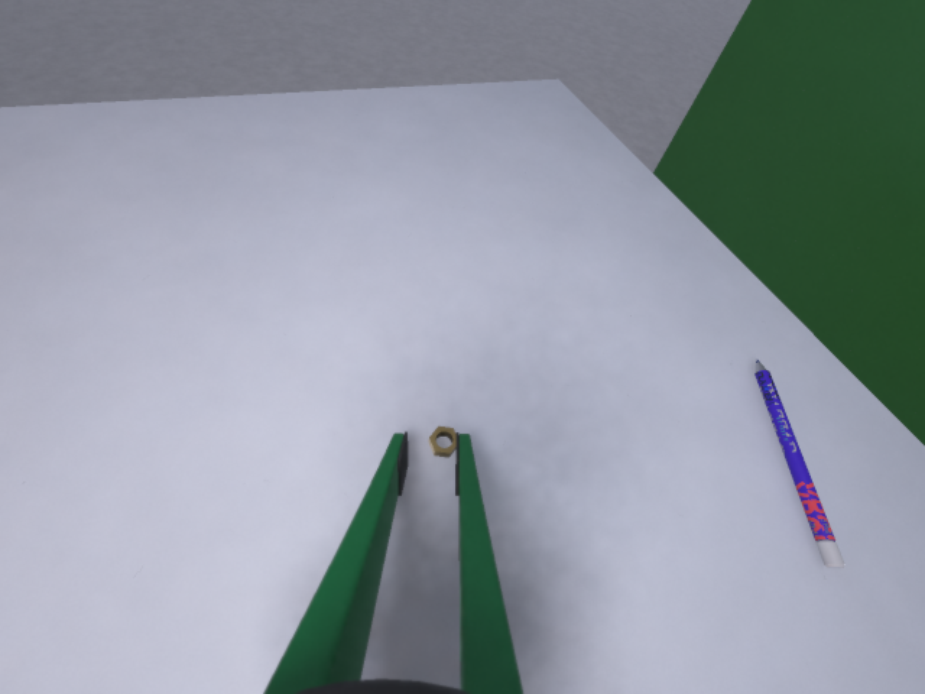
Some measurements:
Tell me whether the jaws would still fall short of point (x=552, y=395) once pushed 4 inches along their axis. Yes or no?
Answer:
no
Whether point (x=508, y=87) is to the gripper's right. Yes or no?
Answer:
yes
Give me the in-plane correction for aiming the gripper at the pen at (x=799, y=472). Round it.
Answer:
right 7 inches; down 1 inch
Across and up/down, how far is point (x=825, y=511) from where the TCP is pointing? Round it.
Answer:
right 8 inches; down 2 inches
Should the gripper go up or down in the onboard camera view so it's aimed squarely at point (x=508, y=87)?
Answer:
up
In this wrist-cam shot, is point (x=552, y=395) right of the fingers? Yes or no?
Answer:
yes
